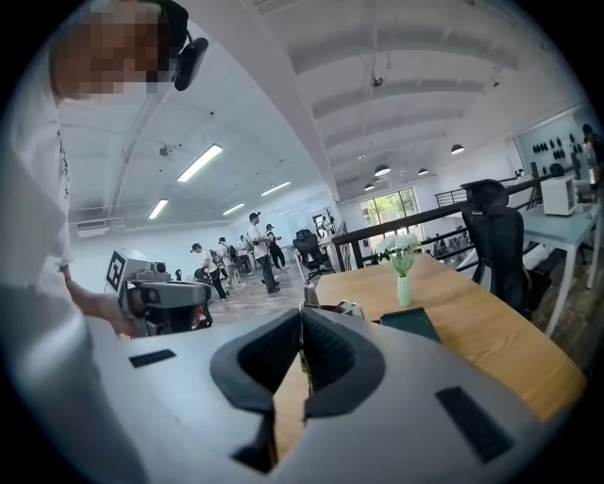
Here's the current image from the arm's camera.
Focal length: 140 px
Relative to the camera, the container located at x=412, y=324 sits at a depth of 0.30 m.
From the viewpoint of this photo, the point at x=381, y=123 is 3.16 m away.
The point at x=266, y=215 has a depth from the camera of 5.64 m.
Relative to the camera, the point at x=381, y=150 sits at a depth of 4.67 m.
